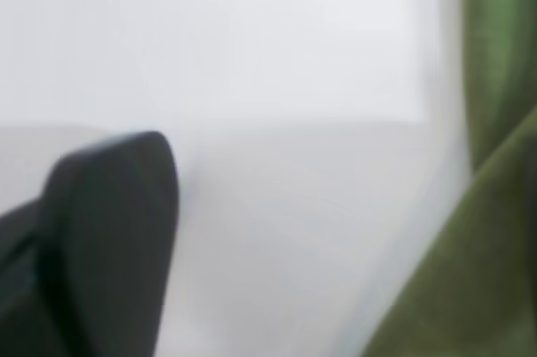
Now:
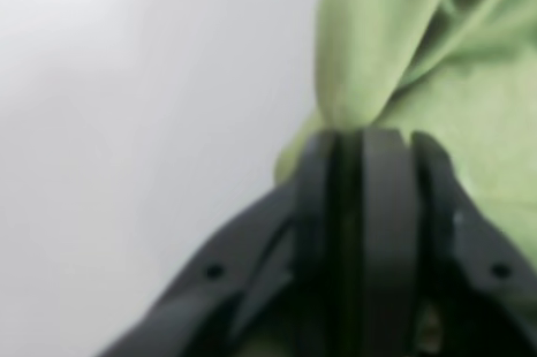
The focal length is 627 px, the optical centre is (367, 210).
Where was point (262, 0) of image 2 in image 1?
out of view
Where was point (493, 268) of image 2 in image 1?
on the gripper
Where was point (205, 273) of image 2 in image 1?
on the gripper
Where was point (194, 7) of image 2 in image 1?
out of view
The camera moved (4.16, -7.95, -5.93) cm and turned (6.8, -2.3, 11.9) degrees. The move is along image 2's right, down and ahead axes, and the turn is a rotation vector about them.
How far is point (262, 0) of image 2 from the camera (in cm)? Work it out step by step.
In image 1: out of view, so can't triangulate
Estimated depth ≈ 20.0 cm
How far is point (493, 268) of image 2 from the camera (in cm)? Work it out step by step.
In image 1: it moves with the camera, so can't triangulate
Estimated depth ≈ 8.7 cm
